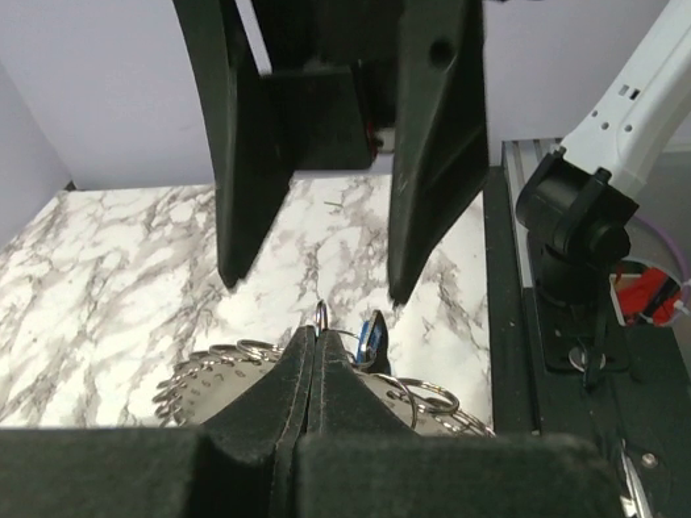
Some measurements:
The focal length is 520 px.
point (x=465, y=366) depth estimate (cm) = 48.2
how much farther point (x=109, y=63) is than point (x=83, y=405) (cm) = 25.1
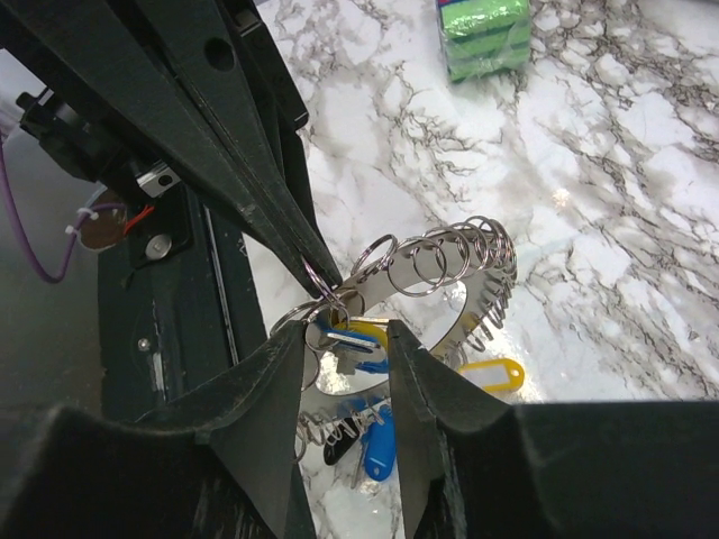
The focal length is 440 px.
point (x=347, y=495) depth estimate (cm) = 29.5
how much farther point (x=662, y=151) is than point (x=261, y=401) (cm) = 25.4
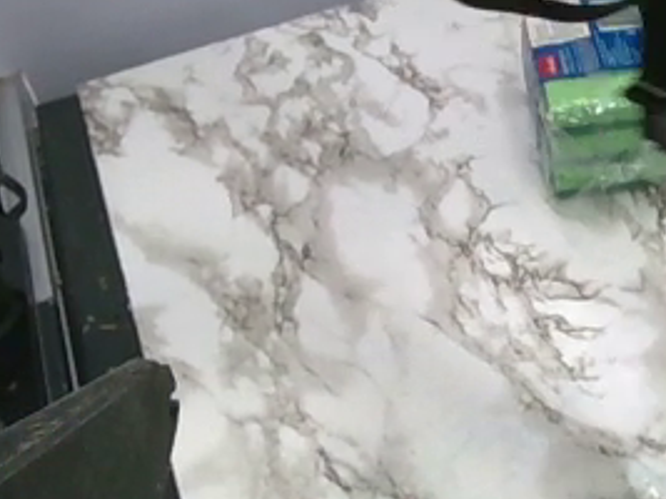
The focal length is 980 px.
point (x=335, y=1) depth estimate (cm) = 83.2
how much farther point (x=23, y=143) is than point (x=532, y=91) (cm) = 14.9
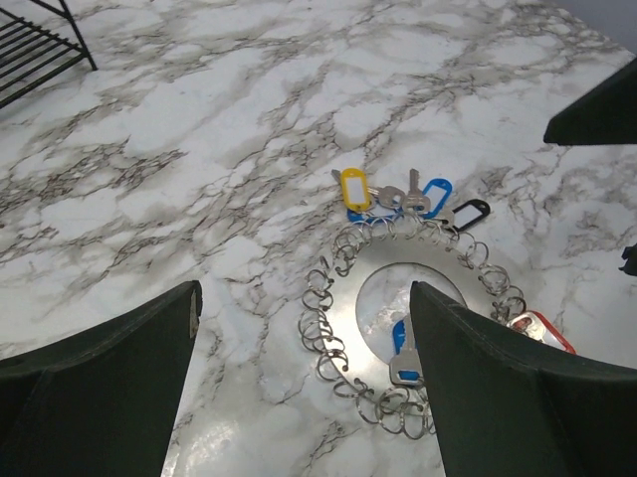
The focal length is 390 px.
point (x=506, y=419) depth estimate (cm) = 7.5
